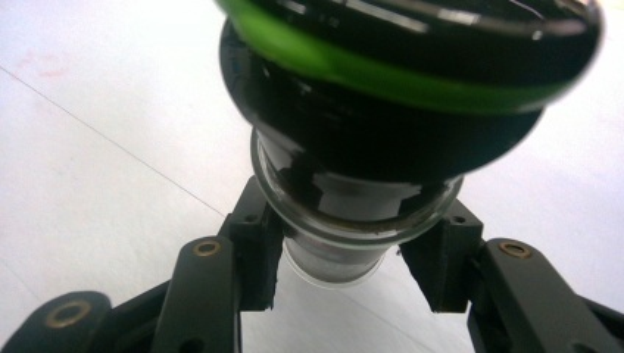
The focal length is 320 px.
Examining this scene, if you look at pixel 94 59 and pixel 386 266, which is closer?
pixel 386 266

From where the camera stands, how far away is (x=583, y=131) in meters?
0.20

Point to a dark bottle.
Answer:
[352, 147]

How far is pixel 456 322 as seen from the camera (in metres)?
0.15

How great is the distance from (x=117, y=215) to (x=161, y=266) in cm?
4.8

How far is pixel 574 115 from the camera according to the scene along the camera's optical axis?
210 mm

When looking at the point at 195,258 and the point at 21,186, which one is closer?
the point at 195,258

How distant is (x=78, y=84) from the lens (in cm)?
25.8

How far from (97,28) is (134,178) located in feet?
0.60

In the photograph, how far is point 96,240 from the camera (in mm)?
188

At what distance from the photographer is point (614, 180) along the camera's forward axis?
0.607 ft

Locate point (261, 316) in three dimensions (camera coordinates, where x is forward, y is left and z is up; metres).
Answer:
(0.160, 0.025, -0.071)

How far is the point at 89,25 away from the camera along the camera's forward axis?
298 mm

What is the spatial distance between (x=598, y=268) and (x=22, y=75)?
42.5 cm

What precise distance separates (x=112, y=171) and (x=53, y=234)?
0.05 metres

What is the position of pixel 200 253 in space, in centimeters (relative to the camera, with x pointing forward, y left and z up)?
(6.5, 2.2, -1.6)

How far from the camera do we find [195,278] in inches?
2.28

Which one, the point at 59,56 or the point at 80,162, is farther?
the point at 59,56

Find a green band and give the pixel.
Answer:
(383, 69)
